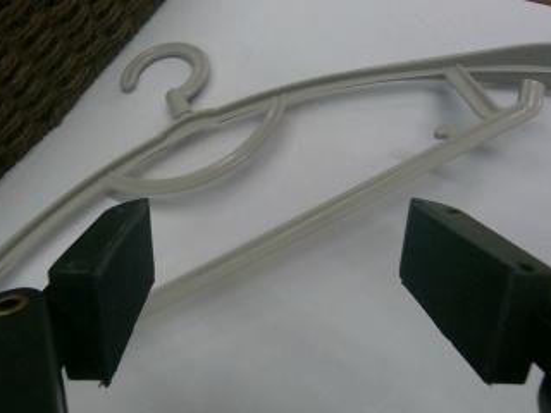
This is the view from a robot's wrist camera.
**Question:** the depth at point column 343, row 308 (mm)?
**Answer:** 189mm

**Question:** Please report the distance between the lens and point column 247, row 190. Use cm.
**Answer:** 21.8cm

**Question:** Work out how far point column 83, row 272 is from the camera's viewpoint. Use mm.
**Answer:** 63mm

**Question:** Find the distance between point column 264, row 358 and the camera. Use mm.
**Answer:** 181mm

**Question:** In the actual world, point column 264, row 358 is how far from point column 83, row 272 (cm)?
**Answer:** 13.6cm

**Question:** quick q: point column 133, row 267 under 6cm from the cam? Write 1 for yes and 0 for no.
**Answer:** 0

